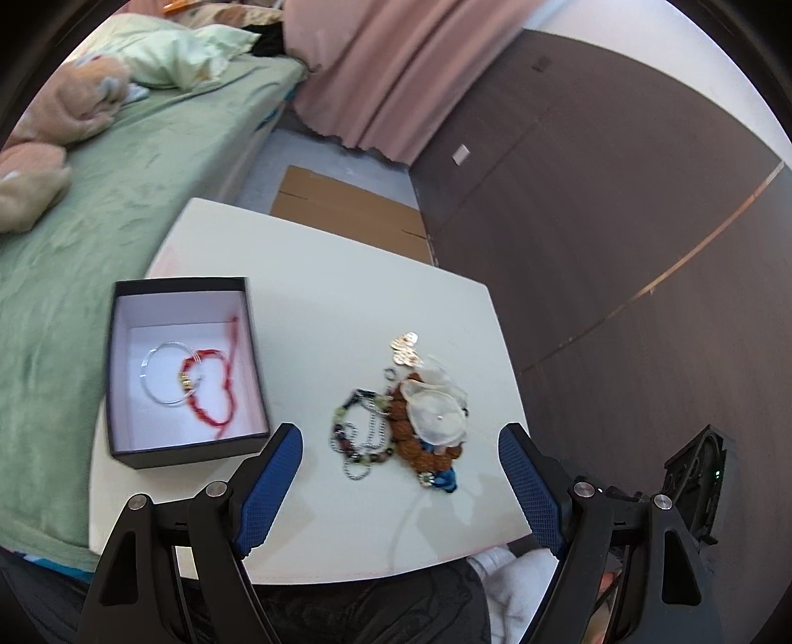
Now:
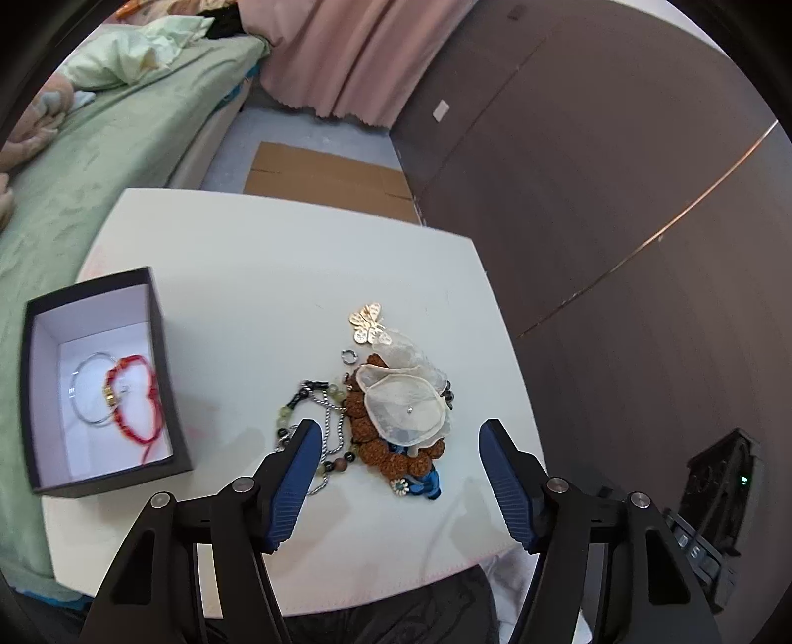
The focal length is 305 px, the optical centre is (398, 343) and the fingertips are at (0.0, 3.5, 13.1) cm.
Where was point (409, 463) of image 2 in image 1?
[435, 460]
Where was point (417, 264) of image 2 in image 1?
[443, 304]
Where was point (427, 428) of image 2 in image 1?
[451, 433]
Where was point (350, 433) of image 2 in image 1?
[390, 433]
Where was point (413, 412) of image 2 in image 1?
[442, 420]
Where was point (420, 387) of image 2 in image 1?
[447, 401]
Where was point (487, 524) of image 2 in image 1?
[495, 515]
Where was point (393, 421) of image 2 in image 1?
[427, 425]
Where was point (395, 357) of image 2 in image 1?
[429, 376]
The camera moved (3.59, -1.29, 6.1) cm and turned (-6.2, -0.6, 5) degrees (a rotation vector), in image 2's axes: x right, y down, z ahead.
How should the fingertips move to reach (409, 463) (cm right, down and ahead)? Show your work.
Same point in image 1: (435, 460)
Lens distortion: small
Without the rotation = (435, 460) rotated by (6.2, 0.6, -5) degrees = (445, 420)
Shift in y = 420 - 463 = -43 px
Pixels from centre = 420 - 343 = 77 px
Depth = (focal length * move down - pixels from centre * move ahead) / shift = (305 * (-1.29) - 77 * 6.1) / (-43) = (-393.45 - 469.7) / (-43) = -863.15 / (-43) = 20.1 cm
Right of the camera ~ 0.7 cm
Down from the camera ~ 8.3 cm
Offset = (right, down, depth) - fingertips = (0.7, 8.3, 20.1) - (0.0, 3.5, 13.1) = (0.7, 4.8, 7.0) cm
If I closed now, would that point be between the fingertips? no
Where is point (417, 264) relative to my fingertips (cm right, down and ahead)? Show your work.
Same point in image 1: (443, 304)
Lens distortion: small
Without the rotation = (443, 304) rotated by (6.2, 0.6, -5) degrees = (442, 266)
Shift in x = 442 - 417 = 25 px
Pixels from centre = 442 - 398 = 44 px
Depth = (focal length * move right - pixels from centre * move ahead) / shift = (305 * 3.59 - 44 * 6.1) / 25 = (1094.95 - 268.4) / 25 = 826.55 / 25 = 33.1 cm
Right of the camera ~ 2.0 cm
Down from the camera ~ -8.9 cm
Offset = (right, down, depth) - fingertips = (2.0, -8.9, 33.1) - (0.0, 3.5, 13.1) = (2.0, -12.4, 20.0) cm
If I closed now, would that point be between the fingertips? no
